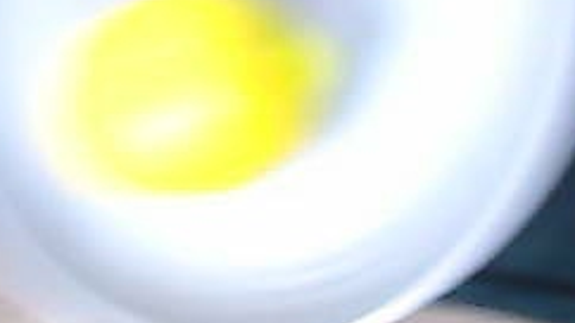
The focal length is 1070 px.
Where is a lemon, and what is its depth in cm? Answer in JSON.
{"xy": [193, 86], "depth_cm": 25.8}
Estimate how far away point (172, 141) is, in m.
0.265
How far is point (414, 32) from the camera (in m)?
0.290
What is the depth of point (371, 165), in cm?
29.5
